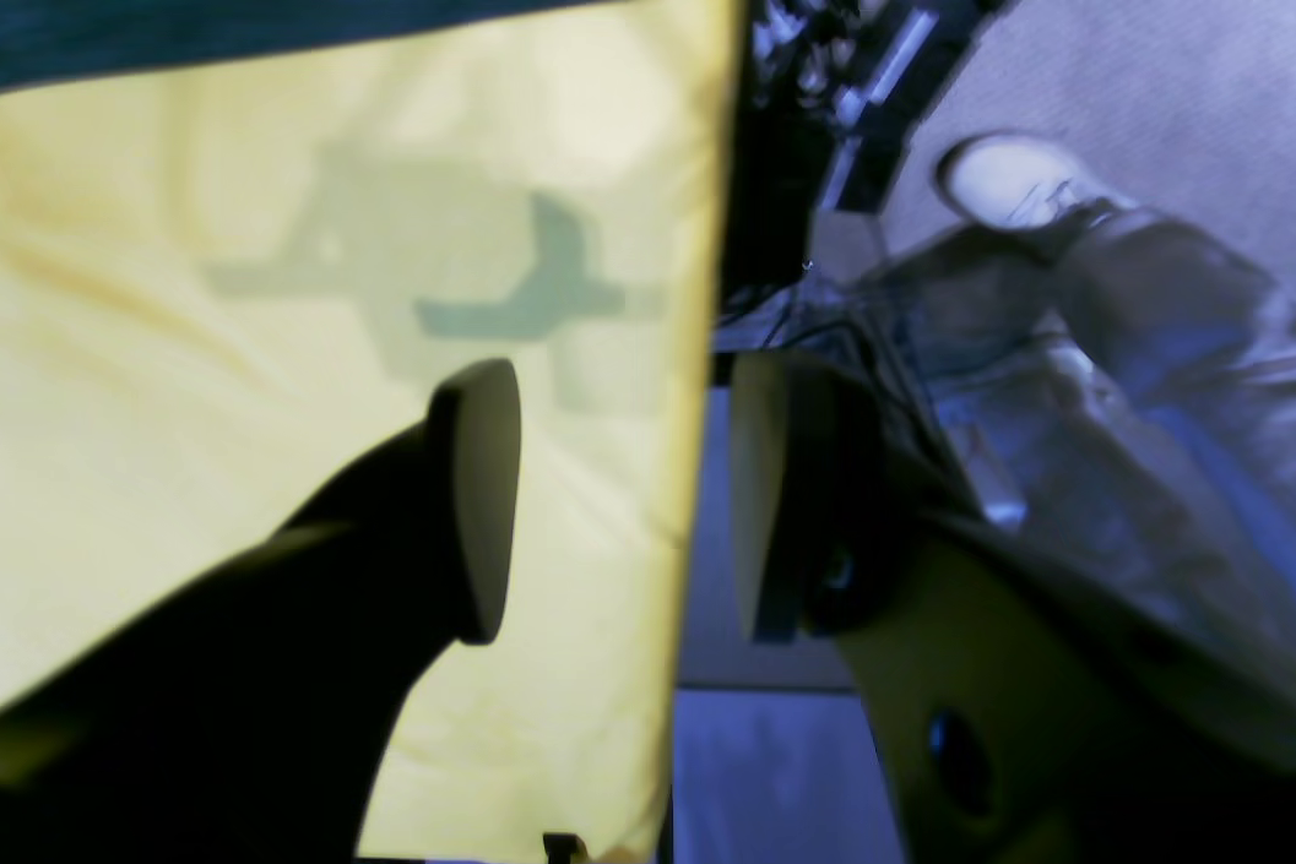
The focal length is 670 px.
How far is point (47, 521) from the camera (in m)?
0.237
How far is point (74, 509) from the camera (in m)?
0.233
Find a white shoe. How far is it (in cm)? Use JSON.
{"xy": [1014, 181], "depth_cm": 90.8}
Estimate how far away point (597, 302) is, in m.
0.176
